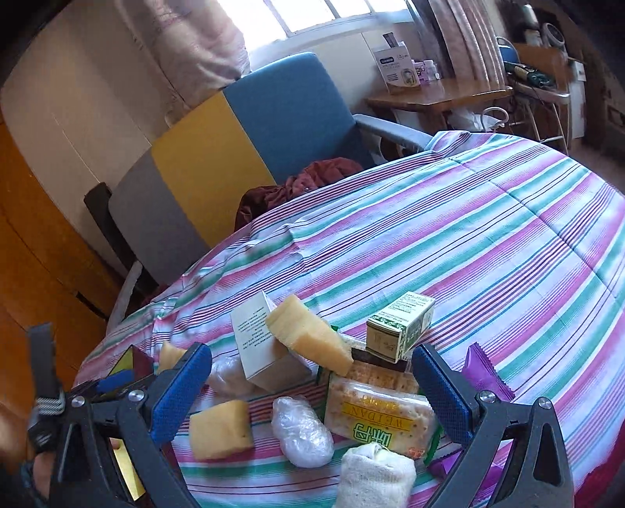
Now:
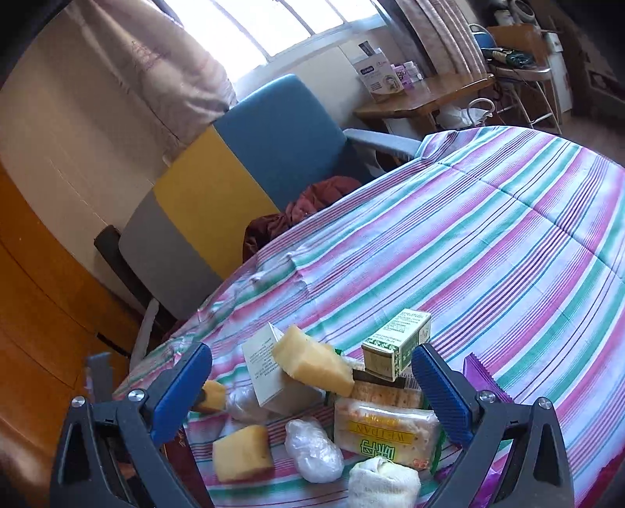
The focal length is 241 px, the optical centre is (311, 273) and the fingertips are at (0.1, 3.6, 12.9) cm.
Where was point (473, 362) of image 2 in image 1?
[476, 351]
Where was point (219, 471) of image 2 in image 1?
[196, 448]
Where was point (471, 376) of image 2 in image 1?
[474, 365]
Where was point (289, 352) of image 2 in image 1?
[287, 322]
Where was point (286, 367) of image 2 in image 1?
[283, 337]
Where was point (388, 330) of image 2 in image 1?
[393, 309]
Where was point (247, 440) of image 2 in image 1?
[229, 417]
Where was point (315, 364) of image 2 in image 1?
[315, 336]
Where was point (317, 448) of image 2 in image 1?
[307, 430]
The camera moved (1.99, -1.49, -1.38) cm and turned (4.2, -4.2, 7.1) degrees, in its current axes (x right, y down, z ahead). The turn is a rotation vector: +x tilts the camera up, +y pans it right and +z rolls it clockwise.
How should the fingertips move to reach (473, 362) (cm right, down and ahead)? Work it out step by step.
Same point in image 1: (476, 351)
Lens distortion: too large to triangulate
Depth by eye: about 14.7 cm
Right of the camera: about 12.6 cm
Down from the camera: about 6.9 cm
Offset = (right, down, depth) - fingertips = (12.6, 6.9, 14.7) - (0.1, 3.6, 12.9) = (12.5, 3.3, 1.8) cm
Between the fingers? no
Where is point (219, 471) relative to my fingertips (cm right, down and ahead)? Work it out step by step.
Same point in image 1: (196, 448)
Lens distortion: too large to triangulate
Depth by eye: about 18.8 cm
Right of the camera: about -10.4 cm
Down from the camera: about 22.3 cm
Offset = (right, down, depth) - fingertips = (-10.4, 22.3, 18.8) - (0.1, 3.6, 12.9) = (-10.5, 18.7, 5.9) cm
Between the fingers? no
